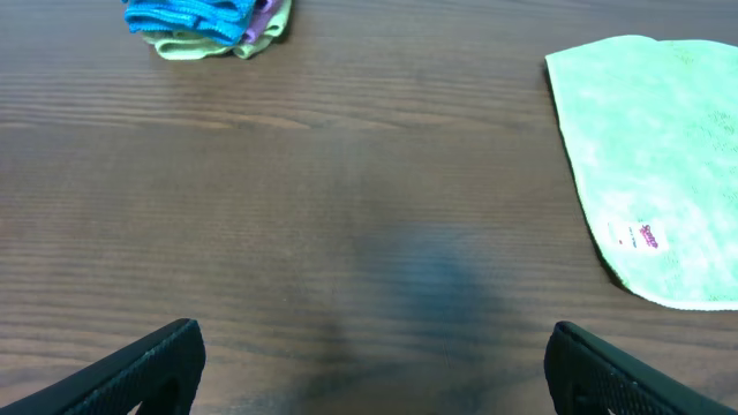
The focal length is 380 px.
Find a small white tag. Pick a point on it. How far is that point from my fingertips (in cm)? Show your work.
Where the fingertips would meet: pixel (367, 340), depth ≈ 9.5 cm
Small white tag: pixel (639, 236), depth ≈ 24.5 cm
Forward = object depth − fingertip depth = 24.5 − 9.5 = 15.0 cm
Right of the fingertips ≈ 17.8 cm
Down from the fingertips ≈ -1.5 cm
Total distance = √(forward² + right² + down²) = √(15.0² + 17.8² + (-1.5)²) = 23.3 cm
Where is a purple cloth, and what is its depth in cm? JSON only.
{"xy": [257, 29], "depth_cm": 34.6}
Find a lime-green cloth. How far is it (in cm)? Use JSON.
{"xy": [647, 91], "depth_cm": 34.0}
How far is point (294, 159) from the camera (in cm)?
28.1
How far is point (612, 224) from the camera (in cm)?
25.1
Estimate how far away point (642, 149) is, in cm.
29.5
